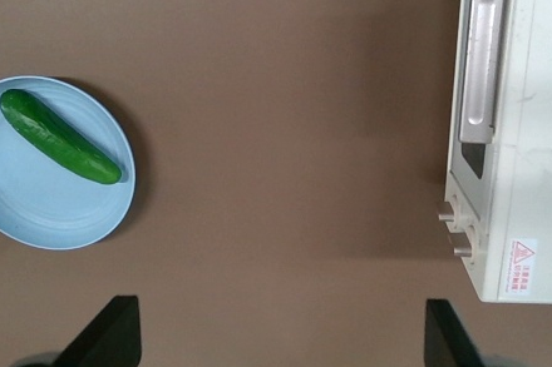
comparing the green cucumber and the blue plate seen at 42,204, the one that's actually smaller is the green cucumber.
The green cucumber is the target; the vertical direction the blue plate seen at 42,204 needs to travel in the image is up.
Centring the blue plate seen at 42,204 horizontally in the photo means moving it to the right.
